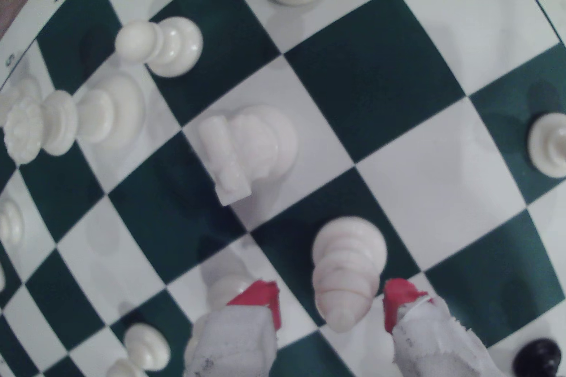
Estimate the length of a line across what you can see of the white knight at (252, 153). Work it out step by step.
Actual size ≈ 1.8 cm
Edge pixels: (234, 113), (264, 180)
Size in the image = √((264 - 234)² + (180 - 113)²) = 73 px
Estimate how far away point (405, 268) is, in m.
0.13
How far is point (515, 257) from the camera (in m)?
0.13
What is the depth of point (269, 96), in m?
0.12
